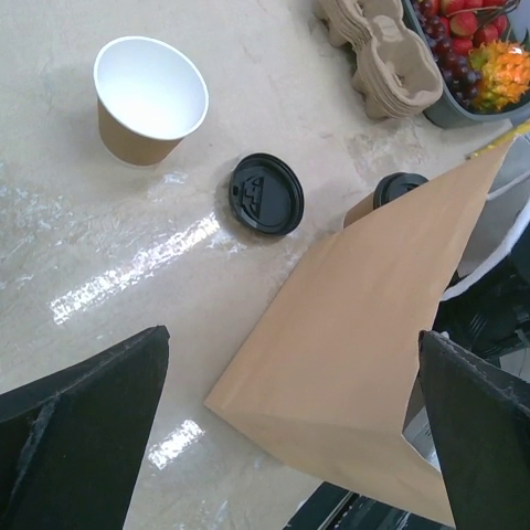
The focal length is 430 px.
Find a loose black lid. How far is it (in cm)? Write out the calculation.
Pixel: (267, 193)
Endpoints: (261, 232), (272, 154)
Apparent size = √((272 − 261)² + (232 − 154)²) = 79 px
True size ≈ 8.8 cm
Distance from the camera = focal length × true size / apparent size = 430 × 8.8 / 79 = 47.9 cm
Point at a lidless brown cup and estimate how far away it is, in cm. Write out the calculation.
Pixel: (151, 96)
Endpoints: (97, 105), (208, 92)
Apparent size = √((208 − 97)² + (105 − 92)²) = 112 px
True size ≈ 8.7 cm
Distance from the camera = focal length × true size / apparent size = 430 × 8.7 / 112 = 33.4 cm
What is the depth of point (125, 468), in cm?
11.3
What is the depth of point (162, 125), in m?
0.350
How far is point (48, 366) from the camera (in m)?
0.344
